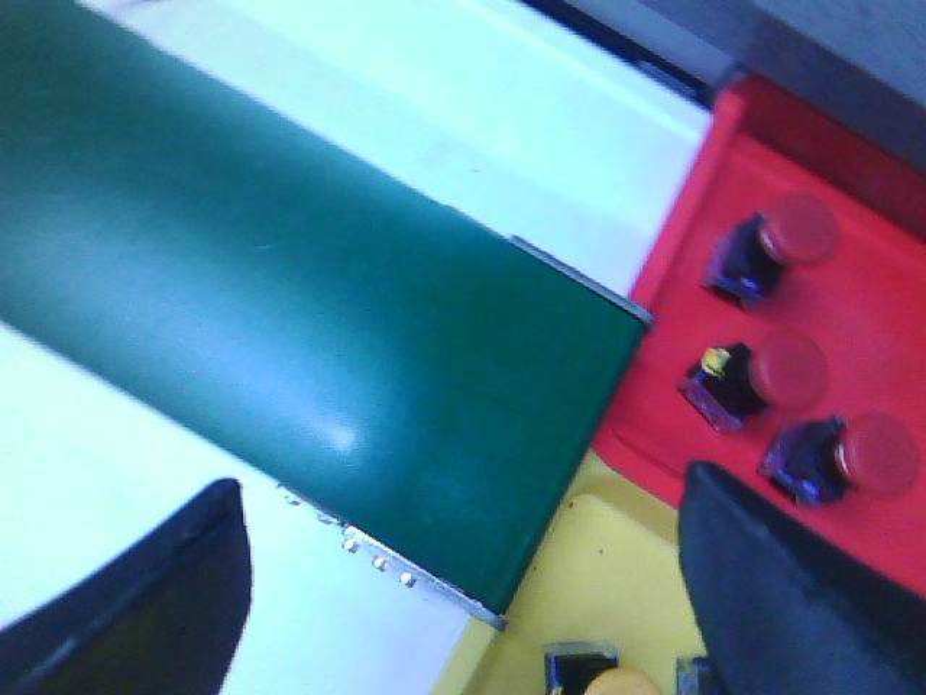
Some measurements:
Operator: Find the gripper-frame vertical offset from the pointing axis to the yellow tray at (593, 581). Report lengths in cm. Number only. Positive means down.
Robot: 18.7
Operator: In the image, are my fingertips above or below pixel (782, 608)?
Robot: above
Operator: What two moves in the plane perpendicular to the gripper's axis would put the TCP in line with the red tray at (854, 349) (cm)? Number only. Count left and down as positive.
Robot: (-23.4, 9.2)
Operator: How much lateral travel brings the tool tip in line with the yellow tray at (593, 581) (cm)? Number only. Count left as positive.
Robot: -6.7
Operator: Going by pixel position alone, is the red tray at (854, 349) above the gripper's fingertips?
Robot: yes
